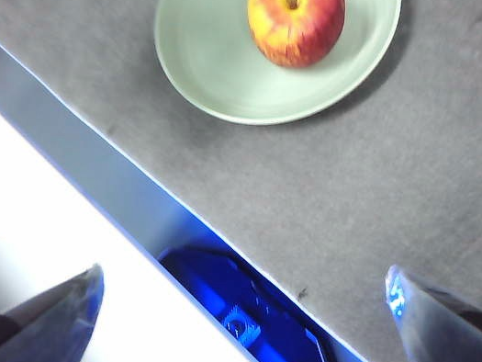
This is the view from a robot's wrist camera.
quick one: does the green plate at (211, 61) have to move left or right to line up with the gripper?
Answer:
right
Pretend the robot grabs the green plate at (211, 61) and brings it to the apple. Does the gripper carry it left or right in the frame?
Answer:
right
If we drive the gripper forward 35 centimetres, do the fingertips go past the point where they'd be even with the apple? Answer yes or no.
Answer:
yes
